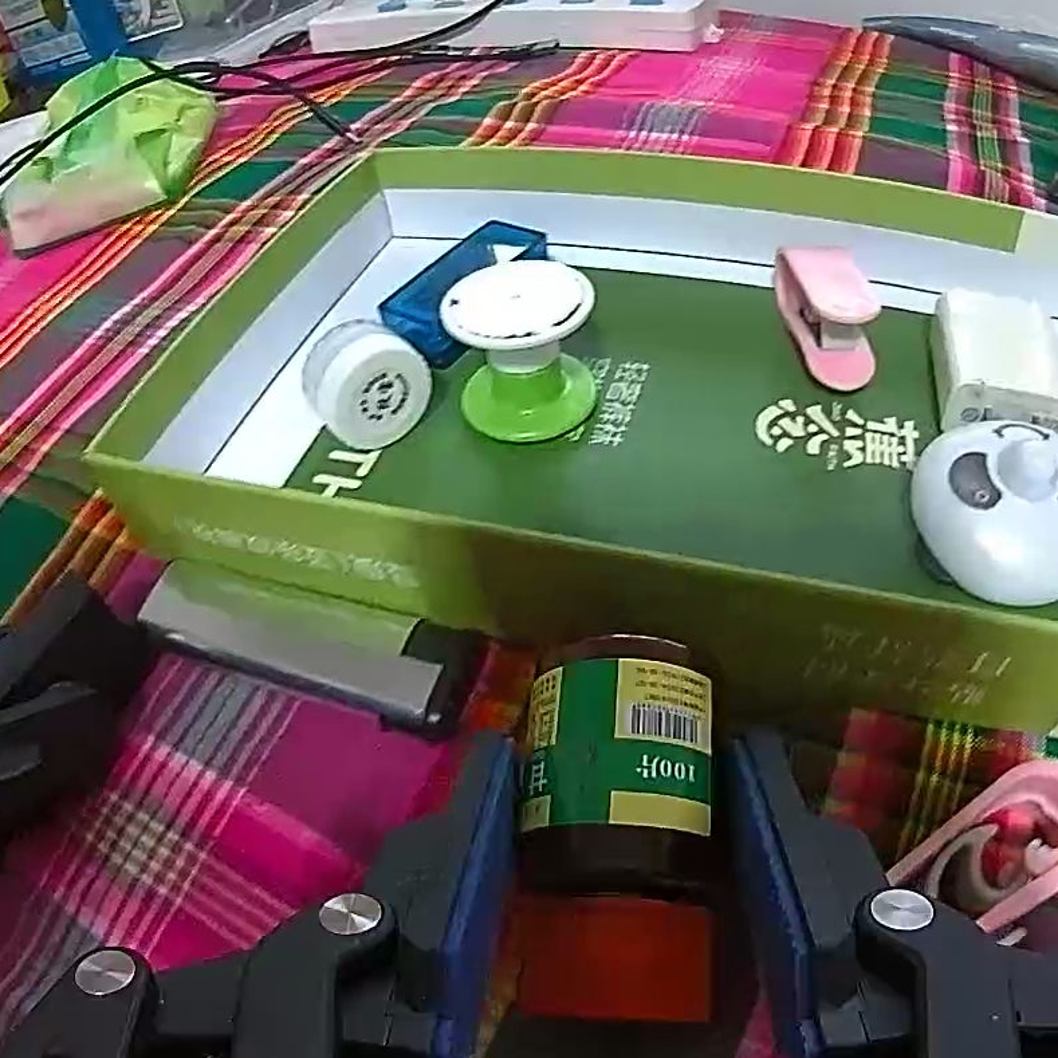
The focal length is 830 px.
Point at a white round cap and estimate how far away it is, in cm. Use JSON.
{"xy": [366, 388], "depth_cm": 18.0}
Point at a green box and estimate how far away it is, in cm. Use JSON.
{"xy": [621, 589], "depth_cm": 13.4}
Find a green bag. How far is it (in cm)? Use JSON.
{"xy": [111, 146], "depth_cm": 28.1}
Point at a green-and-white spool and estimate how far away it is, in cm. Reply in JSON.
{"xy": [520, 347], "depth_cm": 16.9}
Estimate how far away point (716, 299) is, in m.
0.23
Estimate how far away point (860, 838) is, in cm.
9.3
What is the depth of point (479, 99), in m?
0.35
